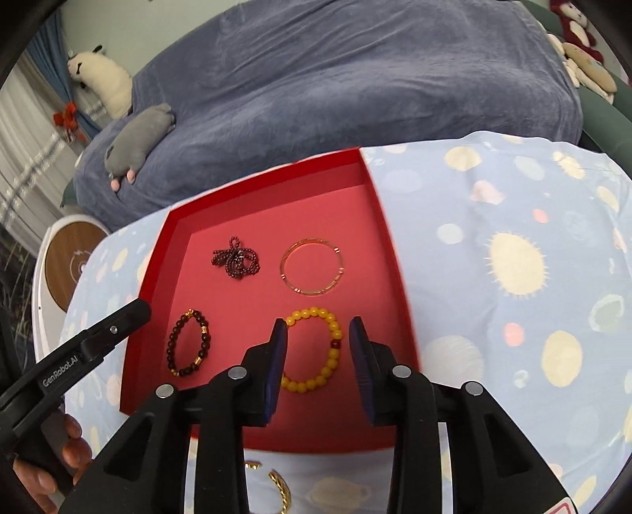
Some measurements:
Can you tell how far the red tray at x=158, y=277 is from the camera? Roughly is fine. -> 9 in
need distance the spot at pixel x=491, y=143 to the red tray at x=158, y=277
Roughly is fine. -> 17 in
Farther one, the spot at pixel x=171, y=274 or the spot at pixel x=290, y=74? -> the spot at pixel x=290, y=74
